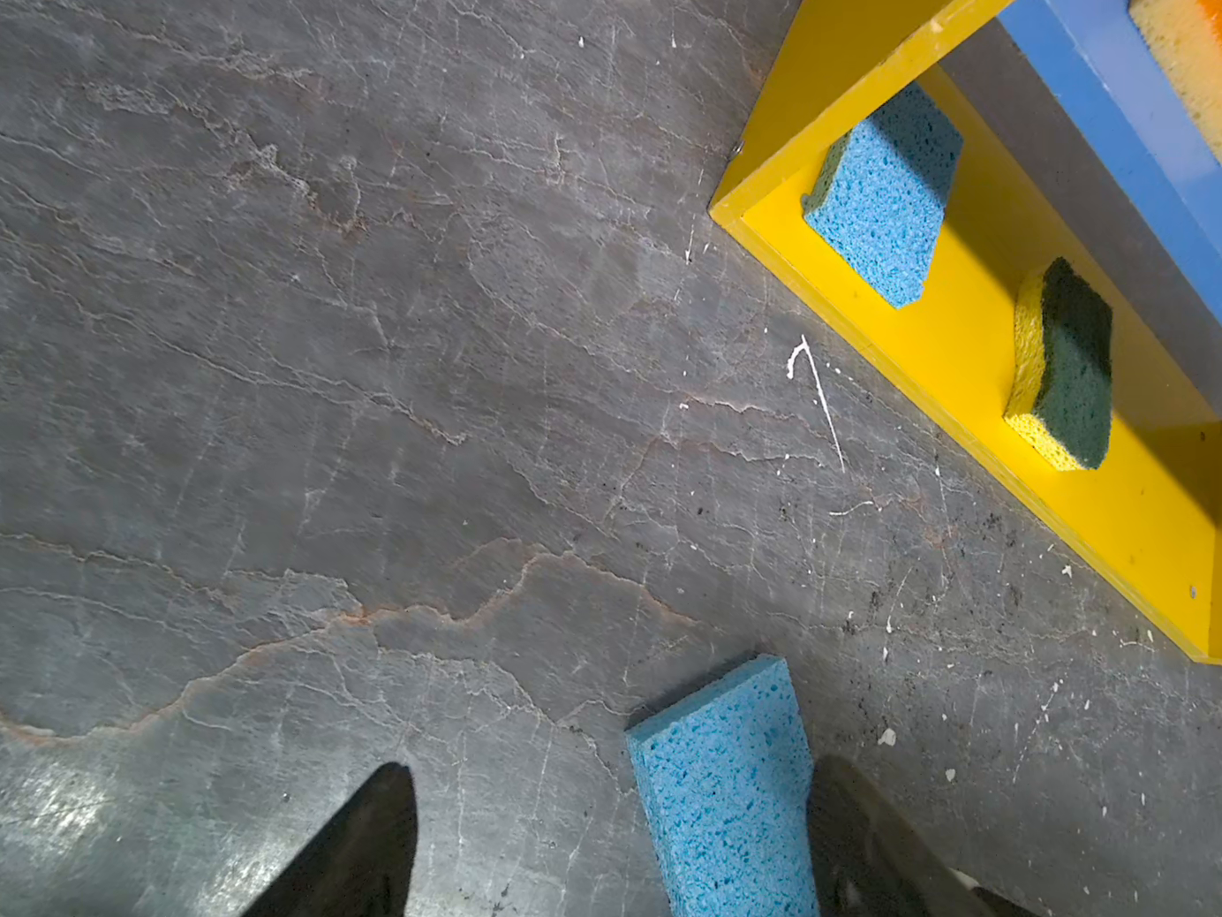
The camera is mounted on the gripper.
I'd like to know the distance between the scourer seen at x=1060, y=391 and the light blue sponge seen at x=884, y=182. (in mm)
~163 millimetres

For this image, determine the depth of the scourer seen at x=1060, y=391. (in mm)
~352 millimetres

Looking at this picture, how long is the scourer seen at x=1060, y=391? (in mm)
~118 millimetres

